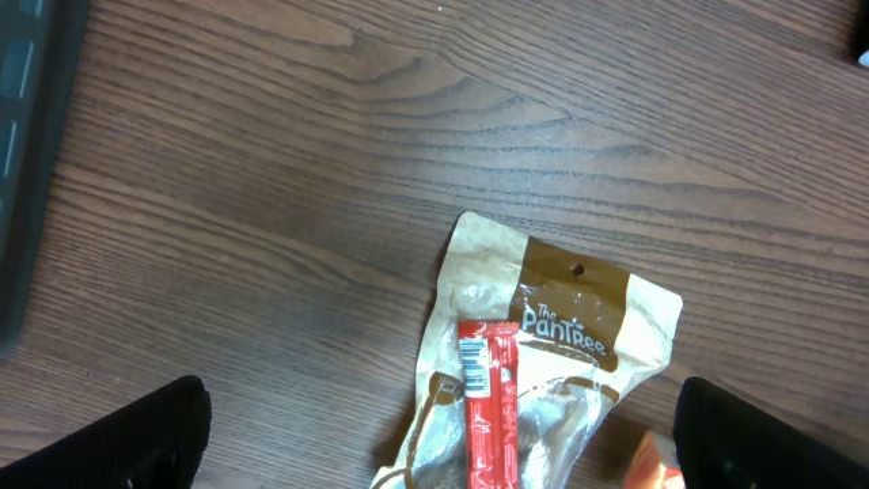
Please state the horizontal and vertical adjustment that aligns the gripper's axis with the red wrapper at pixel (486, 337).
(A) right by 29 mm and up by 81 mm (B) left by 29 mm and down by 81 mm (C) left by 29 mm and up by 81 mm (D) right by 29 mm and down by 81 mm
(D) right by 29 mm and down by 81 mm
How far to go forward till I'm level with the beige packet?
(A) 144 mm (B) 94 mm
(A) 144 mm
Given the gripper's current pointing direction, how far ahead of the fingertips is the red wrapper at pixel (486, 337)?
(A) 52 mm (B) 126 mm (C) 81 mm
(B) 126 mm
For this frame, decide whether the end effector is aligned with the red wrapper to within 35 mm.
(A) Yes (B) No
(B) No
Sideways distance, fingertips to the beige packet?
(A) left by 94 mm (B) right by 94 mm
(B) right by 94 mm
